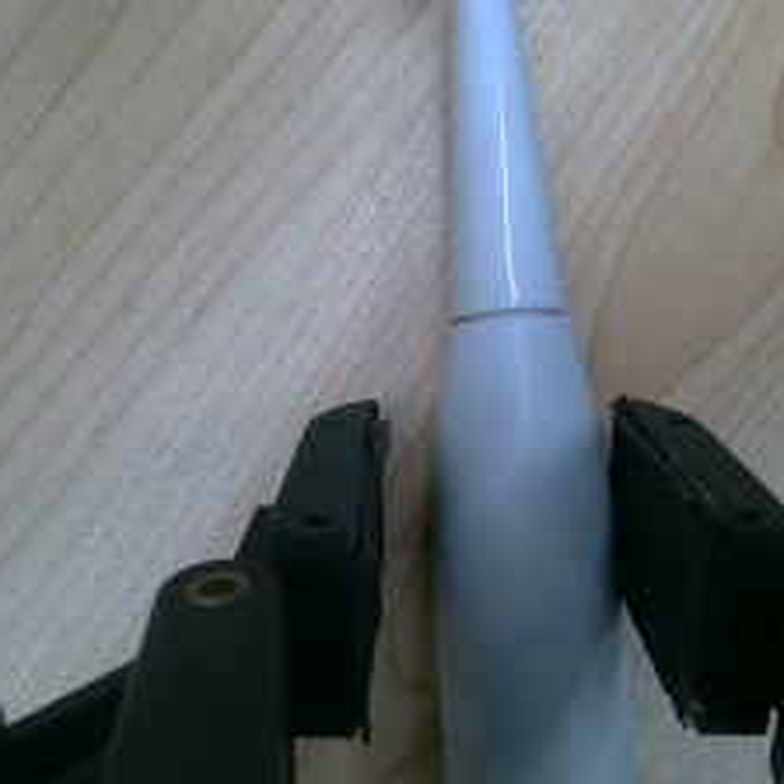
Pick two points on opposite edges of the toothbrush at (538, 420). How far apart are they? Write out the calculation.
True size ≈ 1.8 cm
Opposite edges: (440, 427), (597, 416)
Apparent size = sqrt((597 - 440)^2 + (427 - 416)^2) = 157 px
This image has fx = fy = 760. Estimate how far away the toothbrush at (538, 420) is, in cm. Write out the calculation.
Depth = focal length * true size / apparent size = 760 * 1.8 / 157 = 8.7 cm
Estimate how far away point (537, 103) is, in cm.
11.2
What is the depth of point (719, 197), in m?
0.112
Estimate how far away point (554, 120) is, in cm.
11.2
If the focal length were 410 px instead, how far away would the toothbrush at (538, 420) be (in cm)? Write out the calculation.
Depth = focal length * true size / apparent size = 410 * 1.8 / 157 = 4.7 cm
